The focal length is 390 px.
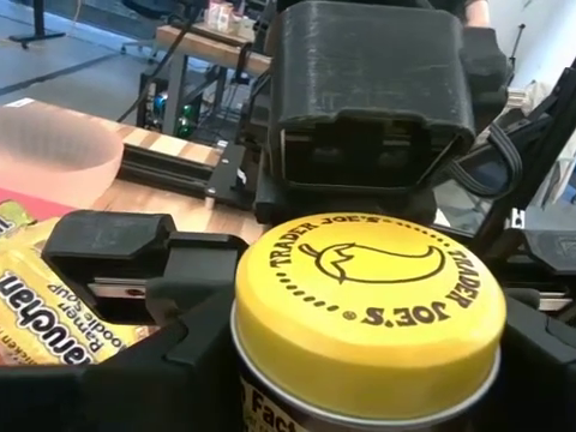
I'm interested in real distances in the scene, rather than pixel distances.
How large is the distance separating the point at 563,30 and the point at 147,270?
14.239 feet

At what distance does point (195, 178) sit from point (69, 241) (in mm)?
445

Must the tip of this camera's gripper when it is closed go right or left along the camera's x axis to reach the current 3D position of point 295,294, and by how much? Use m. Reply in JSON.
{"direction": "left", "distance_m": 0.017}

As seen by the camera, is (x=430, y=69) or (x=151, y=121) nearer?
(x=430, y=69)

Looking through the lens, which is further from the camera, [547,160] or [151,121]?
[151,121]

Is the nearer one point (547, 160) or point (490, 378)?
point (490, 378)

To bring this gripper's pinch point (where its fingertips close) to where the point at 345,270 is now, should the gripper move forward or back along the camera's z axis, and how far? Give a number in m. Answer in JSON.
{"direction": "back", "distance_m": 0.040}

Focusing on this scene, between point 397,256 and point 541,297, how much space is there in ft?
0.278

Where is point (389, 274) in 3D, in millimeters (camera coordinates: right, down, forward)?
(18, 10, 68)

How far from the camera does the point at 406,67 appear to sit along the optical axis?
86 mm

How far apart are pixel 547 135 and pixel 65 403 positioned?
22.94 inches

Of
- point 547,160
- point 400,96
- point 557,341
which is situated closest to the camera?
point 557,341

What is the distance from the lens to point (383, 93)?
8.4 cm

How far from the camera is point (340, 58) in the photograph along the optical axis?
0.283 ft

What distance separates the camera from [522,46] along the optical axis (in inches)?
141.38

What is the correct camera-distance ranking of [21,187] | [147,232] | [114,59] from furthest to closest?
[114,59], [21,187], [147,232]

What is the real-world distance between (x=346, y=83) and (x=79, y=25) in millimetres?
4994

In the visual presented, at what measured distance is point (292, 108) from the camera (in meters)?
0.085

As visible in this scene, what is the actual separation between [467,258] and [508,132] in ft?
1.641

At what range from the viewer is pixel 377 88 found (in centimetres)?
8.4

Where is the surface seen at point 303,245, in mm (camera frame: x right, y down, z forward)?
(3, 6, 75)

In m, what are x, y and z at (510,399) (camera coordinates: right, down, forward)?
(0.041, 0.034, 0.068)

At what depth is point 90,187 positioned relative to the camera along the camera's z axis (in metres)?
0.421

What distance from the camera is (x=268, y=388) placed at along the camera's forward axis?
0.064m

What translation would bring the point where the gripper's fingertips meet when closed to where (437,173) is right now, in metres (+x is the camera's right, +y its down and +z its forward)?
(0.024, -0.032, 0.001)

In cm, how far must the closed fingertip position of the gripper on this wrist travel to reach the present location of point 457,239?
54.1

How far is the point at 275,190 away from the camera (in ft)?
0.417
